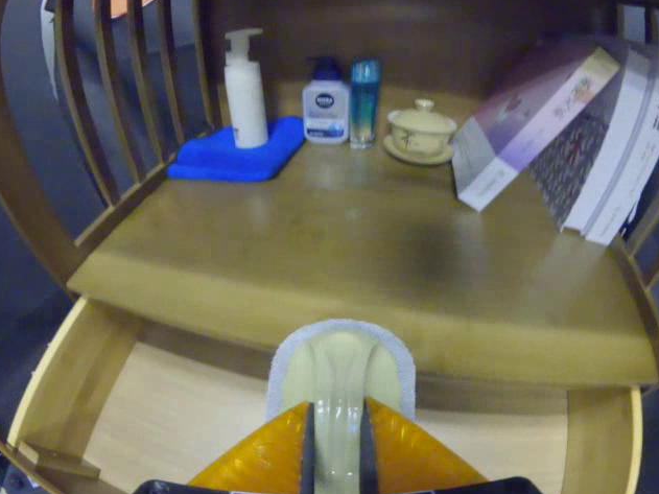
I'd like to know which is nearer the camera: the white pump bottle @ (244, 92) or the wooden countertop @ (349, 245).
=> the wooden countertop
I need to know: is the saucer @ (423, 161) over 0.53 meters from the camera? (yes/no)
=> no
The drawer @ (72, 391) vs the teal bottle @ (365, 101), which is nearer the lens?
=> the drawer
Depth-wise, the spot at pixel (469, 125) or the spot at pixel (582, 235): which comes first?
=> the spot at pixel (582, 235)
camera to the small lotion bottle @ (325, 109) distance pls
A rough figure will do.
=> ~0.39 meters
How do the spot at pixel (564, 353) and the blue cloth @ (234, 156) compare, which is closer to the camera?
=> the spot at pixel (564, 353)
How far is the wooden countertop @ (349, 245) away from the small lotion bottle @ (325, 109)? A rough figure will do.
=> ~0.23 meters
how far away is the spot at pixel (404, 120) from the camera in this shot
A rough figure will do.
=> ~0.35 meters
